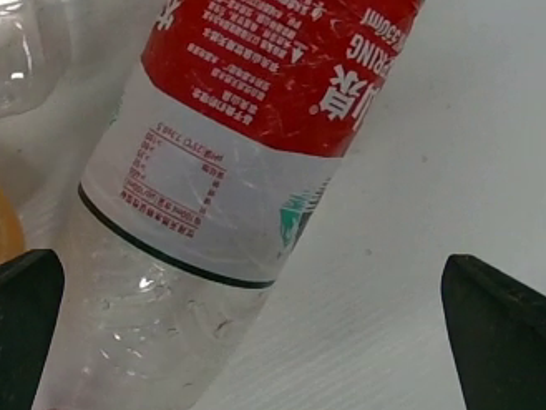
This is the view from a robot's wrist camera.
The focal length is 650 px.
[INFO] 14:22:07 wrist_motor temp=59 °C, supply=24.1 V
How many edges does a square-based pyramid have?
Eight edges
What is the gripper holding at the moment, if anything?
Nothing, it's open
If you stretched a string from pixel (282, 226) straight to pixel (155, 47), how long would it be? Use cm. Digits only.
5.4
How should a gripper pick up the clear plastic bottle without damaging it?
Squeeze it gently around its sides, because thin plastic can crumple easily.
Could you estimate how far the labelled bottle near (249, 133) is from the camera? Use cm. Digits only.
15.1
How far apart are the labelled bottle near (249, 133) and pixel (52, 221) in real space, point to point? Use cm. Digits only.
8.9
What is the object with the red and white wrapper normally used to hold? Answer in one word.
Water
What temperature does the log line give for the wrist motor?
59 °C
